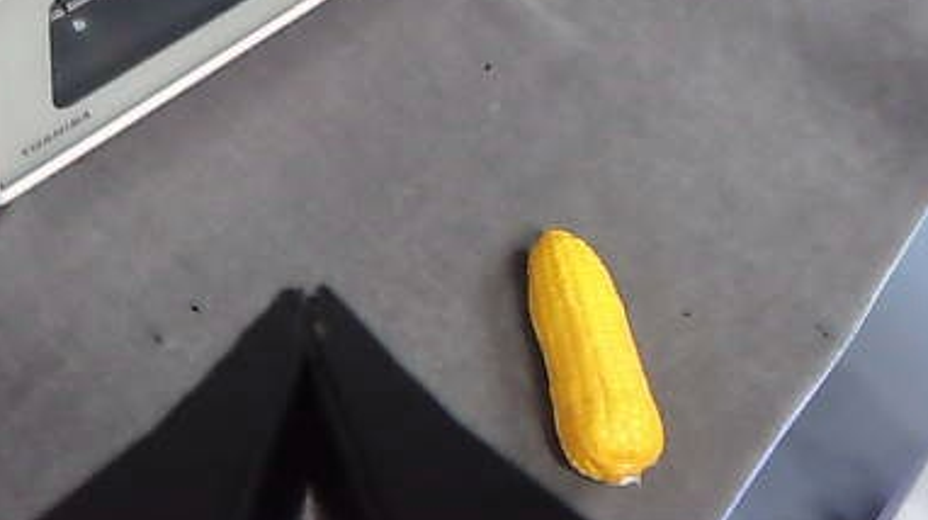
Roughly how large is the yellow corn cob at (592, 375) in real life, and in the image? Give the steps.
Actual span ≈ 12.9 cm
Edges: (545, 233), (628, 482)
Span in the image = √((628 - 545)² + (482 - 233)²) = 262 px
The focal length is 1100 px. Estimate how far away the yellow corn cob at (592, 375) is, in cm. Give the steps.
Depth = focal length · actual span / span in the image = 1100 · 12.9 / 262 = 54.2 cm
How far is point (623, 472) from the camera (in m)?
0.509
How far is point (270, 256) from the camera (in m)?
0.577
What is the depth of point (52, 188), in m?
0.582
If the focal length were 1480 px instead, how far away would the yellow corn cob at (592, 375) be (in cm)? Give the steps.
Depth = focal length · actual span / span in the image = 1480 · 12.9 / 262 = 72.9 cm
